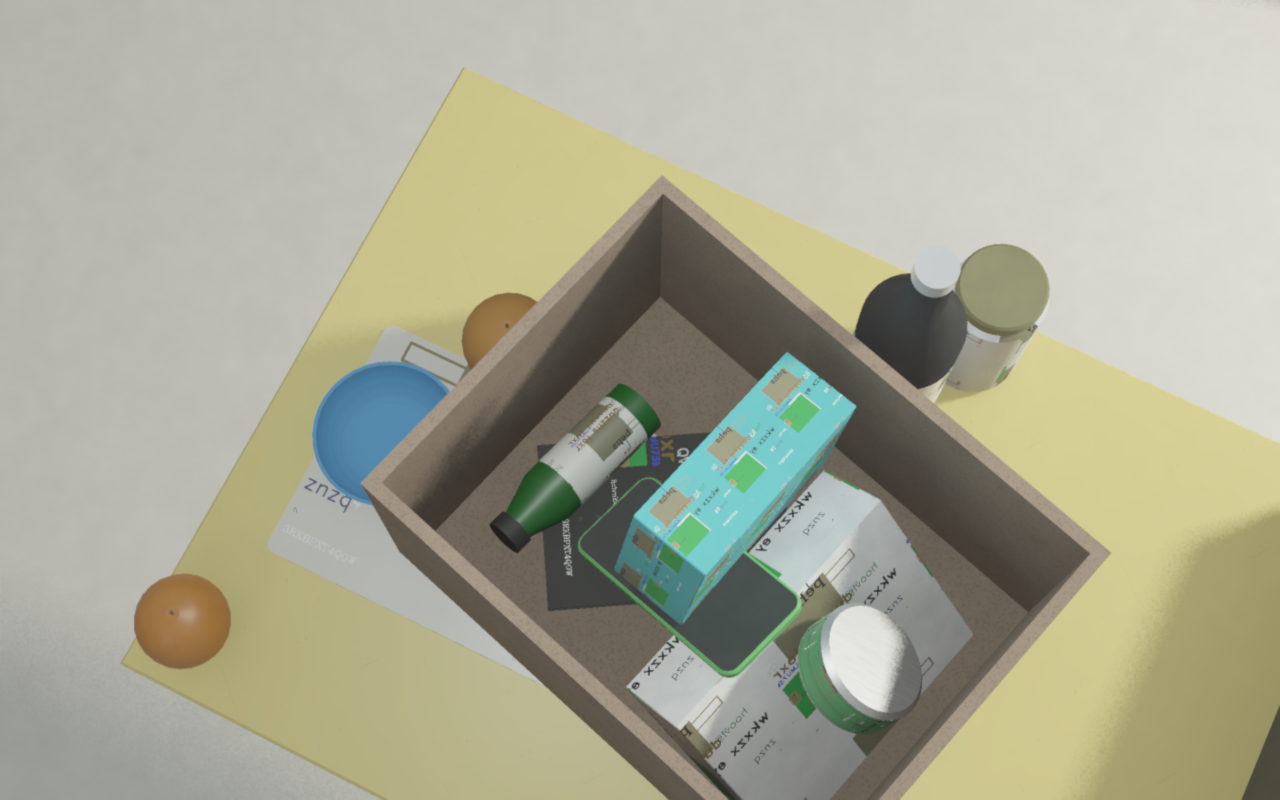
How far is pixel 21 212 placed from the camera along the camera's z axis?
2.284m

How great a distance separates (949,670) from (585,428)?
13.16 inches

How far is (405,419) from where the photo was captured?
5.064 feet

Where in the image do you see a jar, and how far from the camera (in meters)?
[997,313], 1.414 meters

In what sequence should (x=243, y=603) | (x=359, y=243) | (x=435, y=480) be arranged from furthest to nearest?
(x=359, y=243)
(x=243, y=603)
(x=435, y=480)

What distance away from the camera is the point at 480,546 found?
1516 mm

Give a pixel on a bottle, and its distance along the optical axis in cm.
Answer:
[577,466], 143.1 cm

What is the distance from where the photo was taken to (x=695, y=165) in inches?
90.57

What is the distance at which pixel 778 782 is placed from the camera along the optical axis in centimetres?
138.5

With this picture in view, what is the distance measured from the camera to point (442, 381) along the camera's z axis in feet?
5.106

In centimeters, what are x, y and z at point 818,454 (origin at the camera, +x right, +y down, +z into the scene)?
(12.1, 3.7, 132.9)

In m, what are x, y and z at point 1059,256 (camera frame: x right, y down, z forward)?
(0.486, -0.166, 2.268)

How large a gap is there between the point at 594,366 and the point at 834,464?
205 millimetres

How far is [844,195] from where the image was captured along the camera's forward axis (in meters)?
2.290

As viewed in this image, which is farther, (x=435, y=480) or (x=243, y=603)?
(x=243, y=603)

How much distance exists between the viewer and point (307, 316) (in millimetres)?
2248

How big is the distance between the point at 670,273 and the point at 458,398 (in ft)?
0.819

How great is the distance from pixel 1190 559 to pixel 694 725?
1.468 ft

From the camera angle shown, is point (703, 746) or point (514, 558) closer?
point (703, 746)
